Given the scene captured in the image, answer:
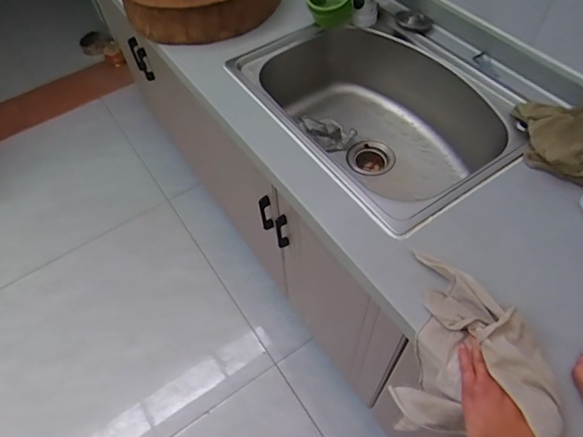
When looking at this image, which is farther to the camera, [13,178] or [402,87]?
[13,178]

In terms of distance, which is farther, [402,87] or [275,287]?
[275,287]

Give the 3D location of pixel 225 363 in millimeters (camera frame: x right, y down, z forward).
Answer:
(-209, 462, 1367)

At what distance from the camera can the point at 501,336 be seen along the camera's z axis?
20.54 inches

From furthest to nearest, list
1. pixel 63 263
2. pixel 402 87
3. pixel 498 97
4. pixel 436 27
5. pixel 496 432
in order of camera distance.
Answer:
pixel 63 263, pixel 402 87, pixel 436 27, pixel 498 97, pixel 496 432

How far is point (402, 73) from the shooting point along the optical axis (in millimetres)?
1030

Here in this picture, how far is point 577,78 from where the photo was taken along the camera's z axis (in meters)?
0.81

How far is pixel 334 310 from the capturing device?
1.03 m

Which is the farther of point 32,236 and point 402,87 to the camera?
point 32,236

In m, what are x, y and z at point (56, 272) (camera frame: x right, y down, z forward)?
(-0.845, 0.194, 1.543)

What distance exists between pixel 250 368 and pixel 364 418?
369 mm

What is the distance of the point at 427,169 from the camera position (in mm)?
966

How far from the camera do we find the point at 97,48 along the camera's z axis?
226.6cm

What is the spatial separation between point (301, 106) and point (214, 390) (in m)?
0.87

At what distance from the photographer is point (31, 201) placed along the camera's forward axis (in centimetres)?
173.3

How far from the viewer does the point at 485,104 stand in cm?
90.3

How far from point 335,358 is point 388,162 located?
1.743 ft

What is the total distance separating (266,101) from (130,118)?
131.8 cm

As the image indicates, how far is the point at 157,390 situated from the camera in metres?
1.31

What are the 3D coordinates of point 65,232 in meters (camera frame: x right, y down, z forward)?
(-0.890, 0.054, 1.692)

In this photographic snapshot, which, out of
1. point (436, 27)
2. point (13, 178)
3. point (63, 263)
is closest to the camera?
point (436, 27)

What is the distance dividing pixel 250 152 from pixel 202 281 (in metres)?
0.80

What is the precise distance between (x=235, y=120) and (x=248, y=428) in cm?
87.5
